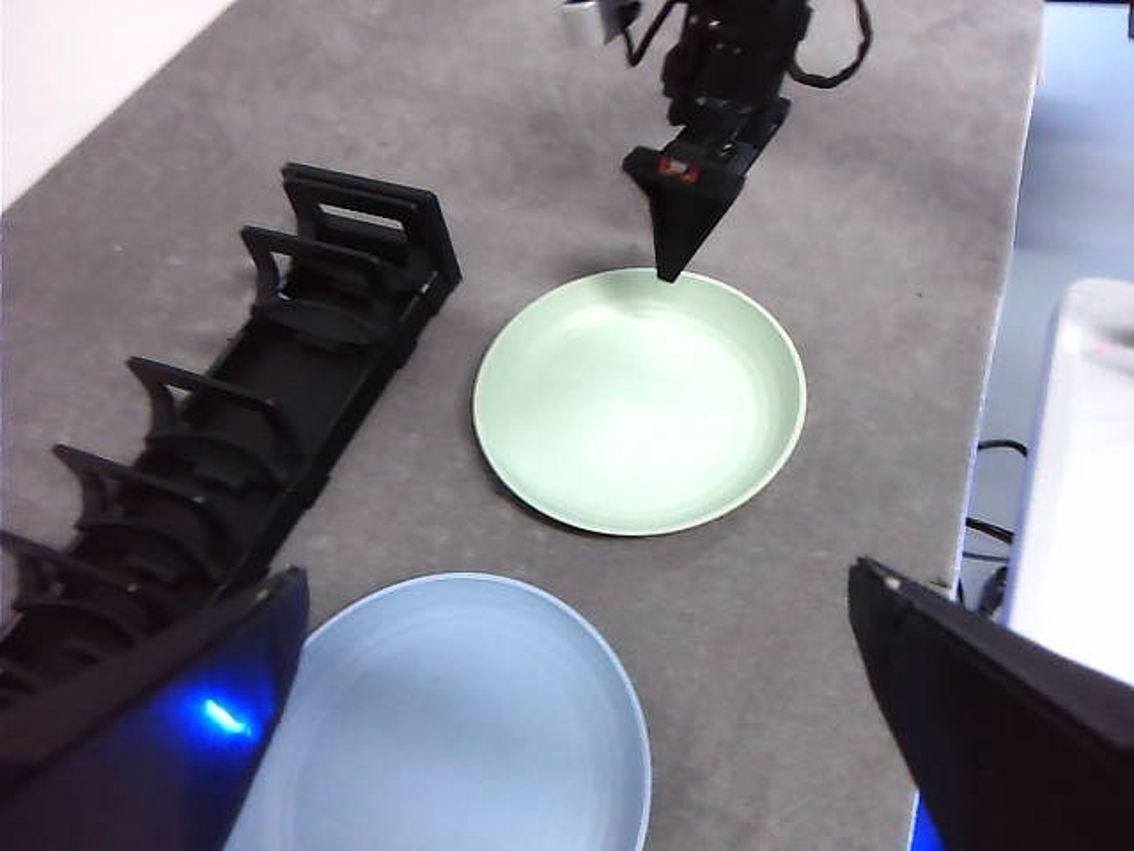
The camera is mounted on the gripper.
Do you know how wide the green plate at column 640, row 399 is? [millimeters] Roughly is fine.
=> Best guess: 203 mm.
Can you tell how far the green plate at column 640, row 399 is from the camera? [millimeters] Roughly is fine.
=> Close to 512 mm.
